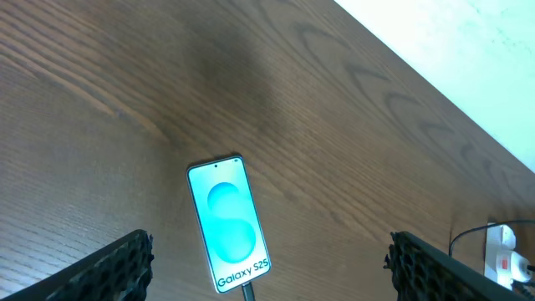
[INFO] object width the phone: 67 mm
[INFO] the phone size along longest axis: 147 mm
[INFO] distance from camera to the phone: 316 mm
